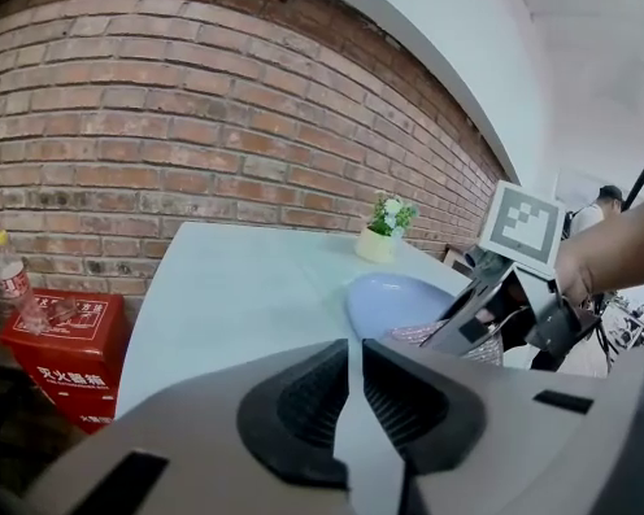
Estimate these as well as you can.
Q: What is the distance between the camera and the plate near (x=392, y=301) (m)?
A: About 0.32 m.
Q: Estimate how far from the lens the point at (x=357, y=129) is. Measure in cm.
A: 52 cm or so.
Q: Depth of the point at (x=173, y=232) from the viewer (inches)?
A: Estimated at 17 in.
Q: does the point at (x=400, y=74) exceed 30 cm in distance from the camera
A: yes
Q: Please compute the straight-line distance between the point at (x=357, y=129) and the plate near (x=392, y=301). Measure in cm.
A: 51 cm or so.
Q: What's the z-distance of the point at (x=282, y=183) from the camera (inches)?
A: It's 20 in away.
